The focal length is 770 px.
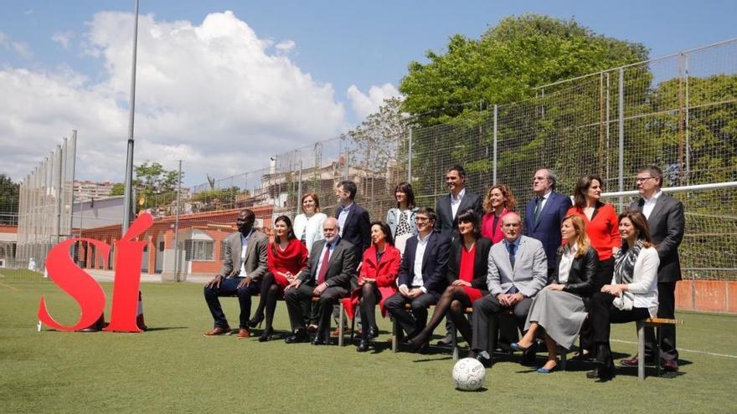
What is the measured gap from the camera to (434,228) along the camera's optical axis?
7871 mm

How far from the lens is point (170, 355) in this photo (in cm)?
692

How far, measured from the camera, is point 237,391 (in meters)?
5.13

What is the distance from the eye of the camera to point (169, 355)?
6914mm

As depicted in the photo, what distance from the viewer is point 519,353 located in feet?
24.5

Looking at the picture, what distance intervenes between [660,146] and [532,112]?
2201 mm

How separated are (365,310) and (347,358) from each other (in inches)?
29.7

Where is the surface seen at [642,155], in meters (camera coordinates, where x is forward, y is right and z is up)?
(12.69, 4.50, 0.85)

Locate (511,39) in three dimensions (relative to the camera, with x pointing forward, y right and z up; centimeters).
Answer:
(3506, 648, 760)

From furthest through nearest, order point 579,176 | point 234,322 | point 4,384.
point 579,176 > point 234,322 > point 4,384

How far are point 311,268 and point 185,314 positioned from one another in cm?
386

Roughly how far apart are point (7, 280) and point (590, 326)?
73.3 ft

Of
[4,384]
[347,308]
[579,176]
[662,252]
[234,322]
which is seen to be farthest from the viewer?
[579,176]

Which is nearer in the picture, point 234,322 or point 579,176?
point 234,322

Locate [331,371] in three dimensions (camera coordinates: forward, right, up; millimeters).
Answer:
(6109, -295, -1305)

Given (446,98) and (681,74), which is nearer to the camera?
(681,74)

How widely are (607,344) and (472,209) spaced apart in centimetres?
211

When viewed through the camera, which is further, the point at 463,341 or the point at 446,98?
the point at 446,98

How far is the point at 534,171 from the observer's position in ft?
43.9

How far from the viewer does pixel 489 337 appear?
6.59m

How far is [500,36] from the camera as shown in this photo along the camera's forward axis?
36219 mm

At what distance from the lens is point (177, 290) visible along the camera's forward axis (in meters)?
20.6

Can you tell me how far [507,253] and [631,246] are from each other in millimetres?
1078
